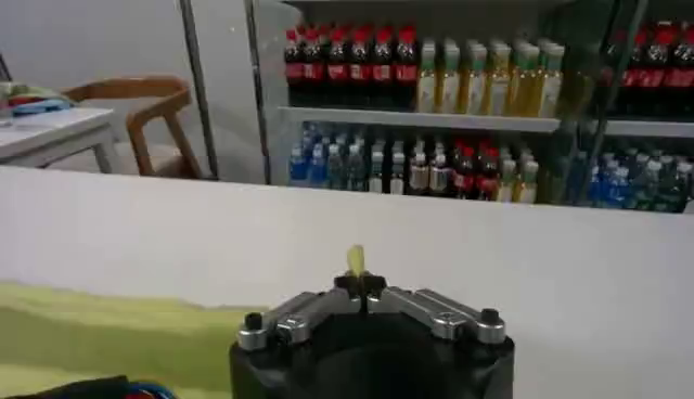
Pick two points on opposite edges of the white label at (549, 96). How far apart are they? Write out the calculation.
True span ~ 11.9 cm
Opposite edges: (545, 117), (553, 76)
Span in pixels = sqrt((553 - 545)**2 + (117 - 76)**2) = 42 px
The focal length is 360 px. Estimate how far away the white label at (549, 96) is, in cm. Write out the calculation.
Depth = focal length * true span / span in pixels = 360 * 11.9 / 42 = 102.0 cm
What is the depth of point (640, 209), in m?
1.163
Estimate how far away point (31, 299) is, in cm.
31.6
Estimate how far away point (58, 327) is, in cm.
28.8
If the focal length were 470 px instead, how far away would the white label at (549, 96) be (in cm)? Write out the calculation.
Depth = focal length * true span / span in pixels = 470 * 11.9 / 42 = 133.2 cm
